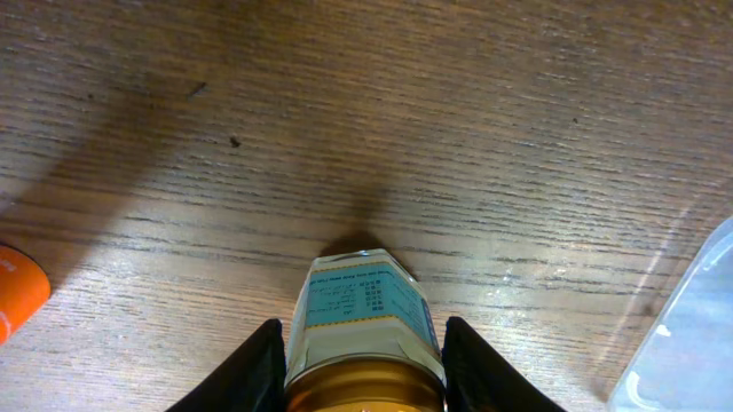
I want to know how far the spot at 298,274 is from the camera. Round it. 12 cm
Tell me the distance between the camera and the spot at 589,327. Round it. 14 cm
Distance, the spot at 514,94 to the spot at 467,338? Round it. 6 cm
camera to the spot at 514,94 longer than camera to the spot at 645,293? nope
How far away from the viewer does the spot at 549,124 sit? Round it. 10 cm
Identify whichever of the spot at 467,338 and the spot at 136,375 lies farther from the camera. the spot at 136,375
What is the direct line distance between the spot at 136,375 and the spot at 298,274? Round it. 9 cm
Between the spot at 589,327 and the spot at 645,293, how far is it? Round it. 2 cm
